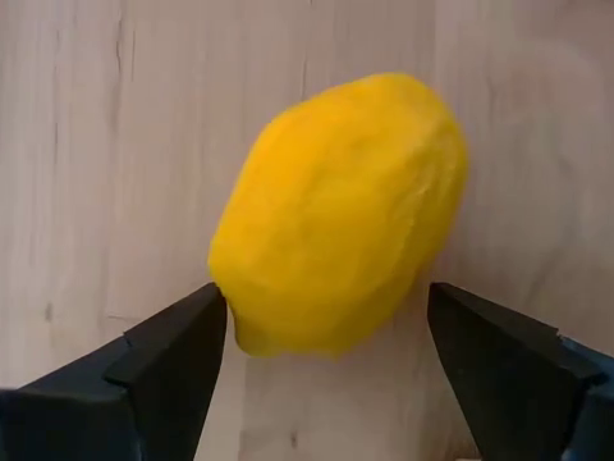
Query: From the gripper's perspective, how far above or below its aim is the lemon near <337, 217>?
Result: Up 30 mm.
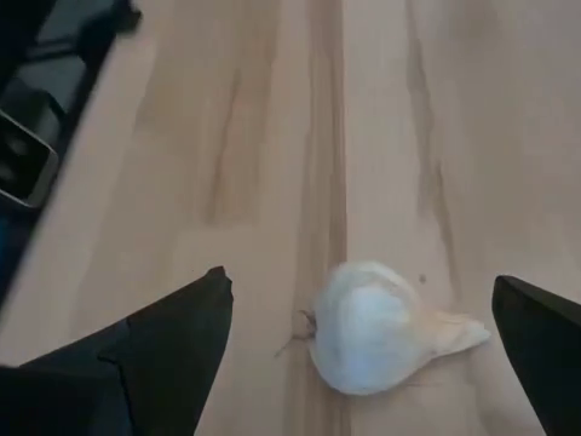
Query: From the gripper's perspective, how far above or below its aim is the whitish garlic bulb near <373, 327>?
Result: Down 24 mm.
